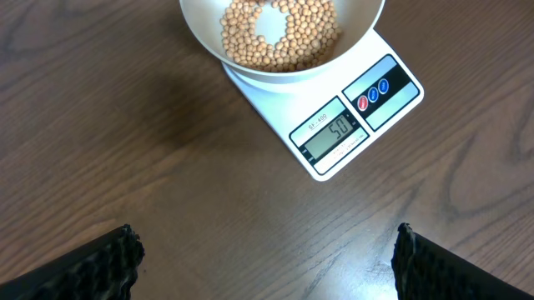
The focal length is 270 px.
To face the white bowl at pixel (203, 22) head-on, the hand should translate 2.4 inches left and 2.7 inches up.
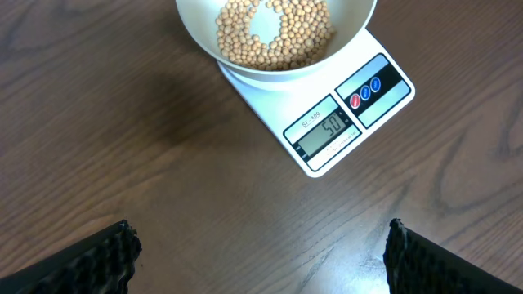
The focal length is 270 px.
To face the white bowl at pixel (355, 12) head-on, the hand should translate 3.2 inches right and 3.0 inches up.
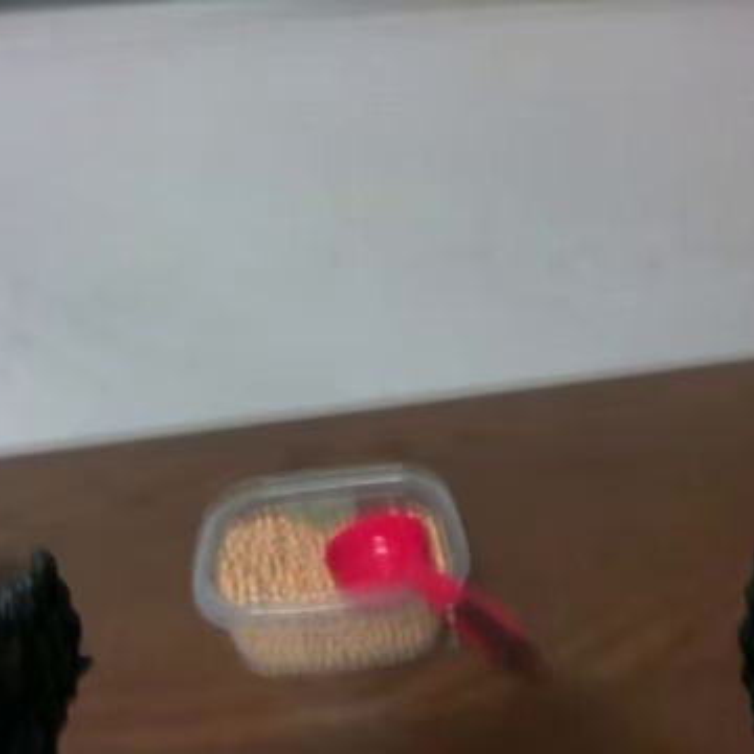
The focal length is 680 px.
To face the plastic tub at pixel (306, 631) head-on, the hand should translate 2.0 inches left and 8.3 inches down.
